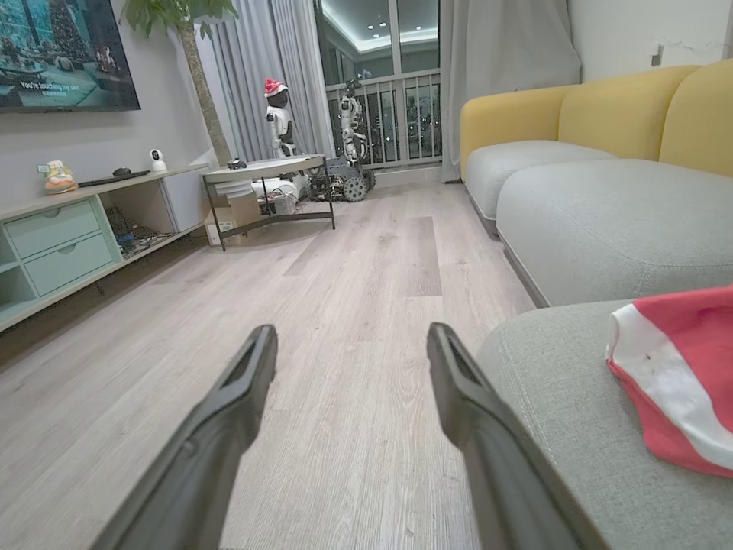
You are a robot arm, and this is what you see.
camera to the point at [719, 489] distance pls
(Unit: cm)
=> Approximately 25 cm.
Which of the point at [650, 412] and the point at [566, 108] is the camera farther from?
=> The point at [566, 108].
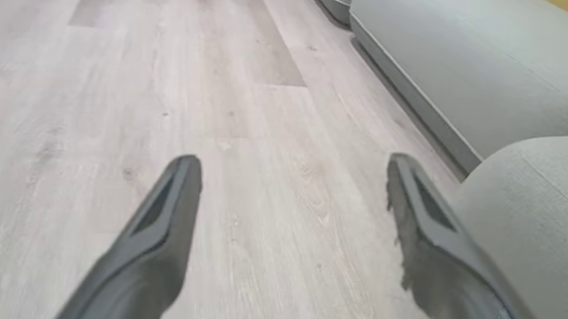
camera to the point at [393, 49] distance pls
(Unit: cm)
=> Approximately 146 cm.
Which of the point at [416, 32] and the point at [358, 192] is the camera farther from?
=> The point at [416, 32].
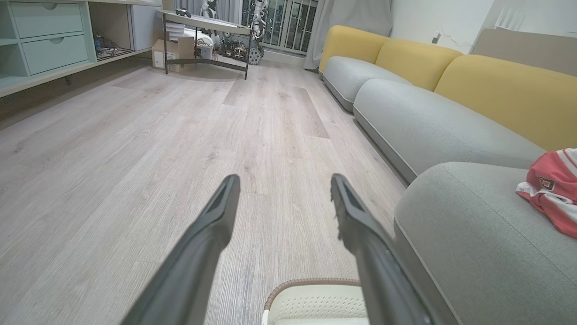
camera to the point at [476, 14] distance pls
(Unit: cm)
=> Approximately 181 cm.
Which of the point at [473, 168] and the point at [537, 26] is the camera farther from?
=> The point at [537, 26].
